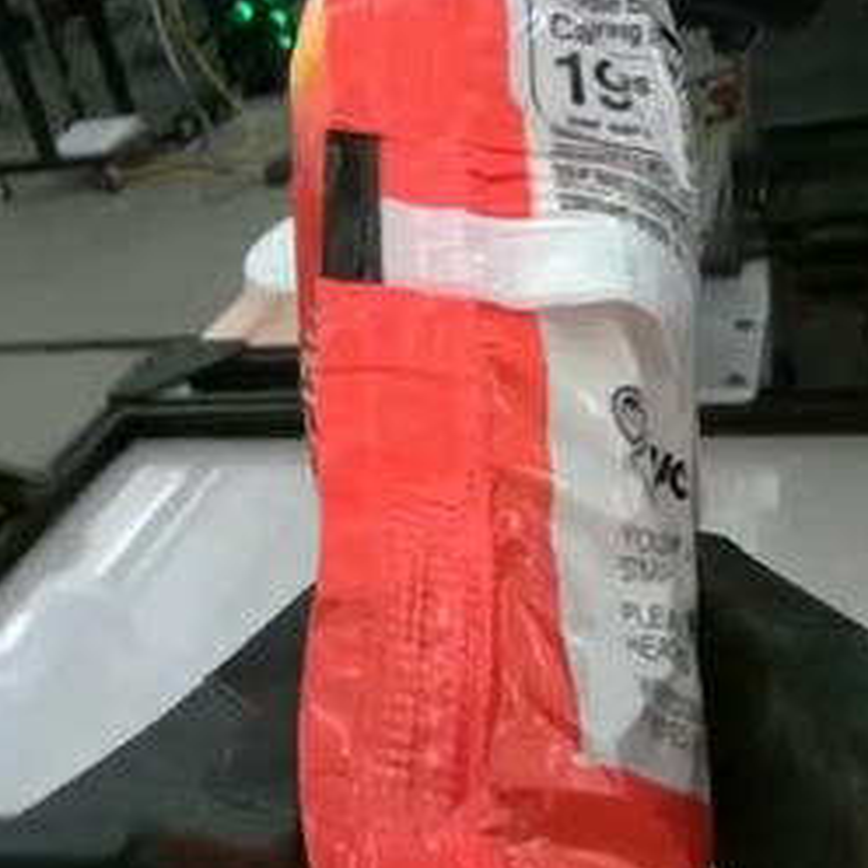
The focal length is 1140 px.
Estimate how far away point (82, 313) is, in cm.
310.6
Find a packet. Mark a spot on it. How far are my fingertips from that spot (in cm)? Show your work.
Where the fingertips would meet: pixel (551, 608), depth ≈ 11.0 cm
Packet: pixel (505, 509), depth ≈ 8.3 cm
Forward = object depth - fingertip depth = 8.3 - 11.0 = -2.7 cm
Right of the fingertips ≈ -0.6 cm
Down from the fingertips ≈ -1.2 cm
Distance = sqrt(forward^2 + right^2 + down^2) = sqrt((-2.7)^2 + (-0.6)^2 + (-1.2)^2) = 3.0 cm
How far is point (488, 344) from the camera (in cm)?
8.7
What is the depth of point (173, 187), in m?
3.991
